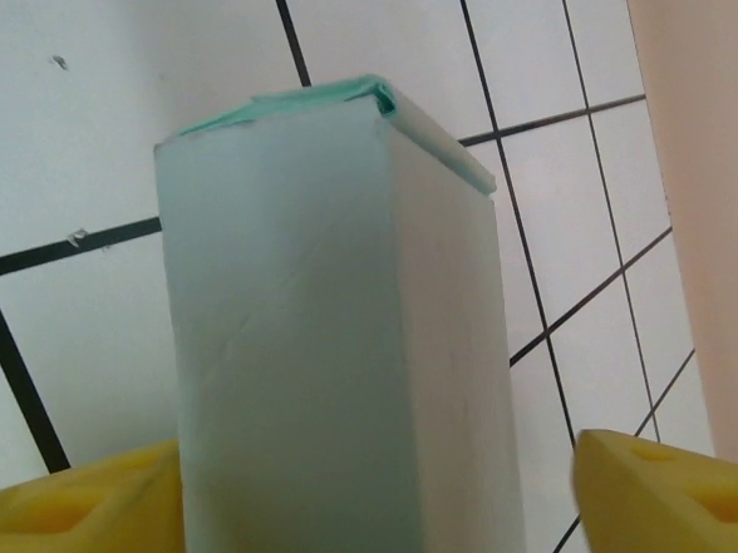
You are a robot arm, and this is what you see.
<question>At what distance from the camera does the point at (284,189) appear in inches? Digits only.</question>
<answer>3.0</answer>
<question>What's the camera depth reading for the point at (399,361) in inches? Digits only.</question>
<answer>3.0</answer>
<question>How far back from the lens is the point at (177,294) in inches? Digits only.</question>
<answer>3.2</answer>
<question>i need the depth for the point at (276,522)
Report lengths in inches. Digits only.</question>
<answer>3.1</answer>
<question>In three-dimensional space, how far apart are the point at (399,361) and the point at (177,294) in inches? Digits only.</question>
<answer>1.5</answer>
<question>what is distance between the point at (613,359) and the point at (276,522)
Report lengths in inches. Digits only.</question>
<answer>10.5</answer>
<question>Could you estimate how far the point at (555,447) is from the camera in inches? Digits only.</question>
<answer>9.6</answer>
<question>Distance of the point at (613,359) from the lens in inches? Digits only.</question>
<answer>11.4</answer>
